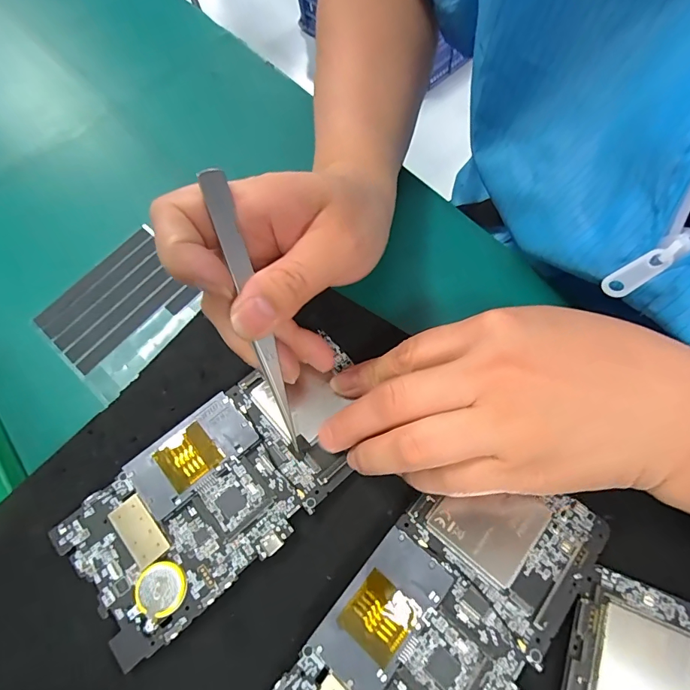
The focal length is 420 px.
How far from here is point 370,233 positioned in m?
0.194

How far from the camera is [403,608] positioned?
0.173m

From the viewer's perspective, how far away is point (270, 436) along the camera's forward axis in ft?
0.685

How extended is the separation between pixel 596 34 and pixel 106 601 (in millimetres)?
327

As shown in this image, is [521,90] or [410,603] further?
[521,90]

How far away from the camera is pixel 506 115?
241 millimetres

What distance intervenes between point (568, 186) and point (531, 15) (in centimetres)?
8.2

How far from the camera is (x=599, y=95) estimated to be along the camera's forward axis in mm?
196

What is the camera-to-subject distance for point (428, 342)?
0.188 m

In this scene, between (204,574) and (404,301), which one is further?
(404,301)

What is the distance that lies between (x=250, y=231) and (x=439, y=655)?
18.6cm

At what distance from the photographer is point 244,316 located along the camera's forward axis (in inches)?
6.43

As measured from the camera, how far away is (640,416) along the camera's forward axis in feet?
0.485

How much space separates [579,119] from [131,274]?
272 millimetres

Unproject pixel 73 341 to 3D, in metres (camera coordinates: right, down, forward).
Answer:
(-0.168, -0.002, 0.260)

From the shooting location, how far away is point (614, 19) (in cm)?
18.1

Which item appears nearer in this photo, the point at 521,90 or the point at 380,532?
the point at 380,532

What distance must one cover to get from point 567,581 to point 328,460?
113 millimetres

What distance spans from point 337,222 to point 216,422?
112mm

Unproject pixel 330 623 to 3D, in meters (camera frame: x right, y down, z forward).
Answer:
(-0.006, 0.114, 0.172)

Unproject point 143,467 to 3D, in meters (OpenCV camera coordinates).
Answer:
(-0.095, 0.058, 0.198)
